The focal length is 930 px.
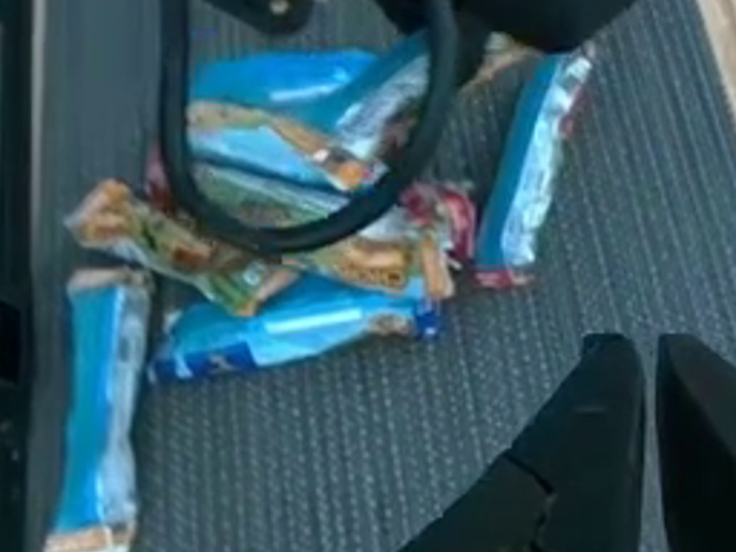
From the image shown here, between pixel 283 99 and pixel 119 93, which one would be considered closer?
pixel 283 99

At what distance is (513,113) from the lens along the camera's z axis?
46.3 cm

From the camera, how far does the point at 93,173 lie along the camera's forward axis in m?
0.53

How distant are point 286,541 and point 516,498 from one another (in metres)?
0.37

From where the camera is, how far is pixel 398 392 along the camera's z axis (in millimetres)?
433

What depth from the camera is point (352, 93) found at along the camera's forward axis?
1.519 feet

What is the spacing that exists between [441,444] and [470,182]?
12.6 centimetres

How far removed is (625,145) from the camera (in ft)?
1.45

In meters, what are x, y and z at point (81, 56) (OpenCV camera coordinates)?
(-0.155, -0.124, 0.561)

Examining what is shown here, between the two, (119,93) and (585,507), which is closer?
(585,507)

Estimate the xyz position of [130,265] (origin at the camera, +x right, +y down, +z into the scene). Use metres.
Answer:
(-0.112, -0.006, 0.497)

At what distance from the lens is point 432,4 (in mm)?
294

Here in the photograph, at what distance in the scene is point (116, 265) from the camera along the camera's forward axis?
0.50m

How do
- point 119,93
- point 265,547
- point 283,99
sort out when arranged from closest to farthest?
1. point 265,547
2. point 283,99
3. point 119,93

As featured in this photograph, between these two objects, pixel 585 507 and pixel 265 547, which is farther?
pixel 265 547

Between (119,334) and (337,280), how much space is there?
0.355ft

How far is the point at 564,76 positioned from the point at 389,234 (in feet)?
0.38

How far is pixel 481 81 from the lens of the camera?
47.6cm

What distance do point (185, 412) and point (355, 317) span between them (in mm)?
94

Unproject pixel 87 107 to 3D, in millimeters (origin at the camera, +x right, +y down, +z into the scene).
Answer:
(-147, -92, 546)

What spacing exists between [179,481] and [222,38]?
9.34 inches

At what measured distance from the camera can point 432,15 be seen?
0.30 meters

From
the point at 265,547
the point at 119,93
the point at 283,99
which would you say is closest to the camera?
the point at 265,547
